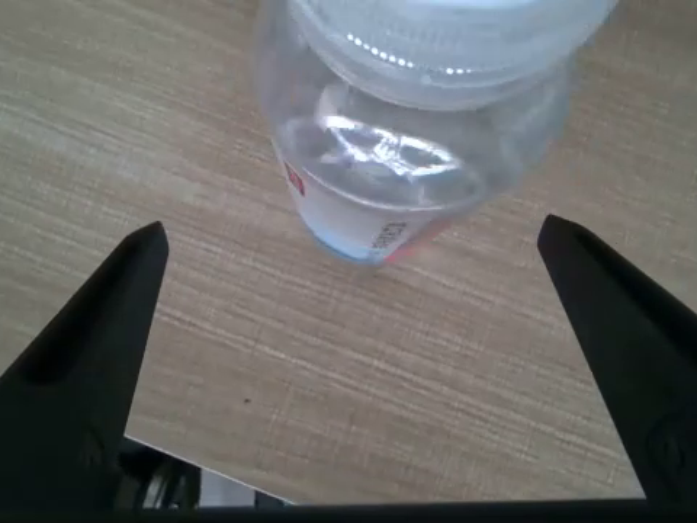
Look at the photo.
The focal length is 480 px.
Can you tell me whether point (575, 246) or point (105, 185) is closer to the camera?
point (575, 246)
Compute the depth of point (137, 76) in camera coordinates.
24.3 centimetres
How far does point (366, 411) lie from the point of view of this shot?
23.4 centimetres
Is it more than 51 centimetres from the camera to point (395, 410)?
no
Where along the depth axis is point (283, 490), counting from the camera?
22.9 centimetres
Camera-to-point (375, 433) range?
23.4 centimetres
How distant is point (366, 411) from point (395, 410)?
1.4 centimetres
